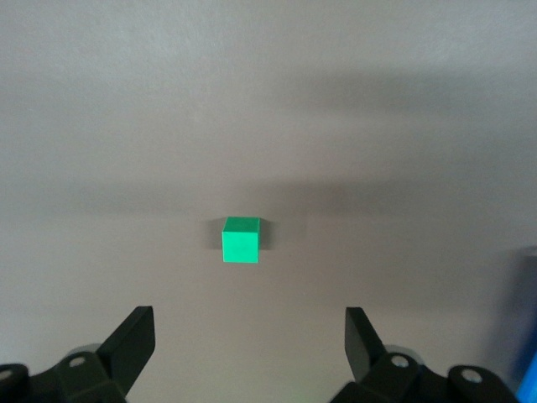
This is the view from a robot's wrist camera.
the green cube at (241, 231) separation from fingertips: 15.1 cm
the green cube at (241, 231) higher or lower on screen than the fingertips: higher
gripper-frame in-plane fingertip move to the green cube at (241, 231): left: 1.8 cm, then up: 2.4 cm
